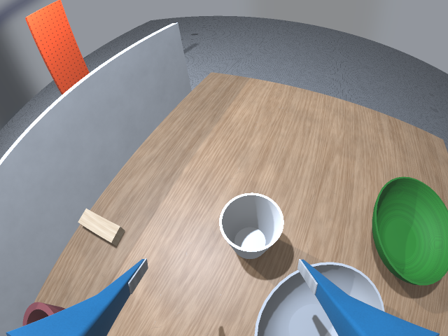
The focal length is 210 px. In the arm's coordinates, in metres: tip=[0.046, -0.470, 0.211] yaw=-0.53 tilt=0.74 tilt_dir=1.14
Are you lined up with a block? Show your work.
Block: at (101, 227)
Going straight down, the gripper lands at: (233, 288)
Gap right in the picture: about -0.214 m
Gap up in the picture: about 0.082 m
Picture right, in the arm's axes = (cos(yaw), sin(yaw)) = (cos(-0.53), sin(-0.53)) = (0.863, -0.506)
Picture up, in the arm's axes = (-sin(yaw), cos(yaw)) = (0.506, 0.863)
Move = gap right * picture right + gap up * picture up = -0.214 * (0.863, -0.506) + 0.082 * (0.506, 0.863) = (-0.143, 0.179) m
New position = tip + move = (0.046, -0.470) + (-0.143, 0.179) = (-0.097, -0.291) m
Length of the move = sqrt((-0.143)^2 + 0.179^2) = 0.229 m
Lined up (within 0.02 m)? 0.229 >= 0.02, so no
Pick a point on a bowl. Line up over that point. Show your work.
Bowl: at (303, 307)
Going straight down, the gripper lands at: (233, 288)
Gap right in the picture: about 0.093 m
Gap up in the picture: about -0.034 m
Picture right, in the arm's axes = (cos(yaw), sin(yaw)) = (cos(-0.53), sin(-0.53)) = (0.863, -0.506)
Picture up, in the arm's axes = (-sin(yaw), cos(yaw)) = (0.506, 0.863)
Move = gap right * picture right + gap up * picture up = 0.093 * (0.863, -0.506) + (-0.034) * (0.506, 0.863) = (0.063, -0.076) m
New position = tip + move = (0.046, -0.470) + (0.063, -0.076) = (0.109, -0.546) m
Length of the move = sqrt(0.063^2 + (-0.076)^2) = 0.099 m
Lined up before the move (within 0.02 m)? 0.099 >= 0.02, so no
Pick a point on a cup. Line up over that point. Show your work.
Cup: at (251, 224)
Going straight down, the gripper lands at: (233, 288)
Gap right in the picture: about 0.028 m
Gap up in the picture: about 0.091 m
Picture right, in the arm's axes = (cos(yaw), sin(yaw)) = (cos(-0.53), sin(-0.53)) = (0.863, -0.506)
Picture up, in the arm's axes = (-sin(yaw), cos(yaw)) = (0.506, 0.863)
Move = gap right * picture right + gap up * picture up = 0.028 * (0.863, -0.506) + 0.091 * (0.506, 0.863) = (0.070, 0.064) m
New position = tip + move = (0.046, -0.470) + (0.070, 0.064) = (0.116, -0.406) m
Length of the move = sqrt(0.070^2 + 0.064^2) = 0.095 m
Lined up before the move (within 0.02 m)? 0.095 >= 0.02, so no
